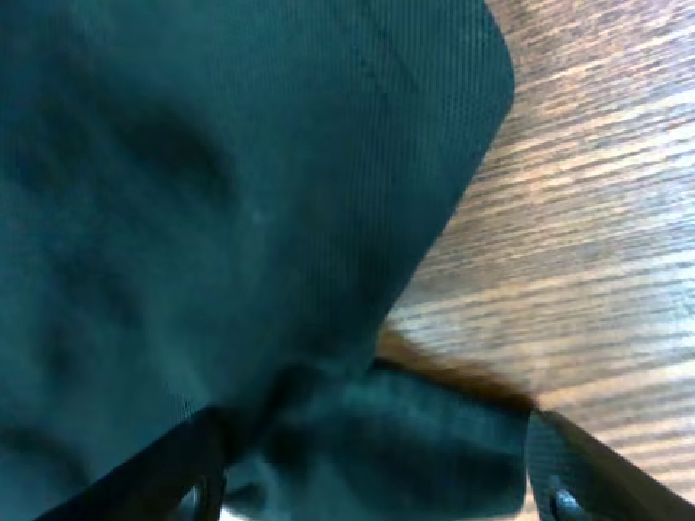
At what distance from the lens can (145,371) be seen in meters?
0.11

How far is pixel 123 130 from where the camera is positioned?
0.315 ft

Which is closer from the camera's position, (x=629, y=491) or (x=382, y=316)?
(x=629, y=491)

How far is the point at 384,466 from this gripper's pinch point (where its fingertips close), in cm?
1.3

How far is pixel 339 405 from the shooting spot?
10.3 centimetres

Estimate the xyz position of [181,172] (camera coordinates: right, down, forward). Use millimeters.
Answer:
(-32, -17, 96)

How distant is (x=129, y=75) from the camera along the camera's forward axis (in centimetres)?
9.1

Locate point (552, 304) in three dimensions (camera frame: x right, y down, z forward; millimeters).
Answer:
(39, 9, 87)

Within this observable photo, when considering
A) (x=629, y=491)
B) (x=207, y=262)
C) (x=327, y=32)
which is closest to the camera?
(x=629, y=491)

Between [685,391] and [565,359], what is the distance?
23 mm

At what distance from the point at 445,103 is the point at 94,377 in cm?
10.2

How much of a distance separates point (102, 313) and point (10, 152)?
38mm

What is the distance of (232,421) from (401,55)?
0.08m

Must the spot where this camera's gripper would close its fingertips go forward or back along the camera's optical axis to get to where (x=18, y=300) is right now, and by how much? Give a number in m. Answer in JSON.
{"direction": "forward", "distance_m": 0.019}

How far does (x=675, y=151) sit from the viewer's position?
7.3 centimetres

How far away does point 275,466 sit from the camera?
10.7 cm

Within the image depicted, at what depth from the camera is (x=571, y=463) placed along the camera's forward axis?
0.07 metres

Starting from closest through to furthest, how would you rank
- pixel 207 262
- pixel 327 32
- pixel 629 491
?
pixel 629 491 → pixel 327 32 → pixel 207 262

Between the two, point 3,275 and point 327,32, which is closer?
point 327,32

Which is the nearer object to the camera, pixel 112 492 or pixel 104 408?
pixel 112 492

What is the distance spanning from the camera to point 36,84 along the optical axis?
0.316 ft

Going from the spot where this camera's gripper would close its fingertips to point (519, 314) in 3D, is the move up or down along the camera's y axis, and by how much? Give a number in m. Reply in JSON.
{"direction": "up", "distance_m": 0.024}

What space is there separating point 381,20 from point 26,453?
5.40 inches

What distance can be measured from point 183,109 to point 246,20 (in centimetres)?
2.0

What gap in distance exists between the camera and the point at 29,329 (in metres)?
0.12

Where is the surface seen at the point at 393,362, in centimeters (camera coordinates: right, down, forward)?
(1.0, 2.2, 10.1)

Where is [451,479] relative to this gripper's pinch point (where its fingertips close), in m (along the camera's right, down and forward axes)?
(0.015, 0.013, 0.005)
